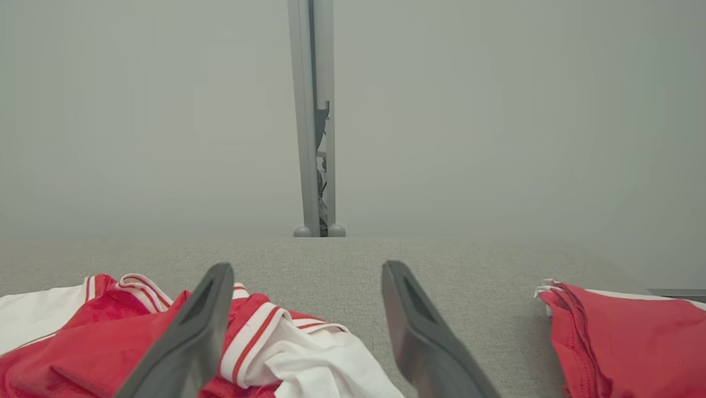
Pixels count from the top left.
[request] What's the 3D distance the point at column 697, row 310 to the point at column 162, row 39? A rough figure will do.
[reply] 819mm
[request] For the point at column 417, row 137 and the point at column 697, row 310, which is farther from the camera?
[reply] The point at column 417, row 137
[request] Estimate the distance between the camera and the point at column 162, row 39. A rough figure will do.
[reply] 657mm
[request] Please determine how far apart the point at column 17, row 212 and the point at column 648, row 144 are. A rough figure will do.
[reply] 1335mm
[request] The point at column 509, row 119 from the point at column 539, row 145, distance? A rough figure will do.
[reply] 83mm
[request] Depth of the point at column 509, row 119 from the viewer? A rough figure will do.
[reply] 750mm
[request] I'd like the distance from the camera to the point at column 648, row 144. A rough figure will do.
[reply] 778mm
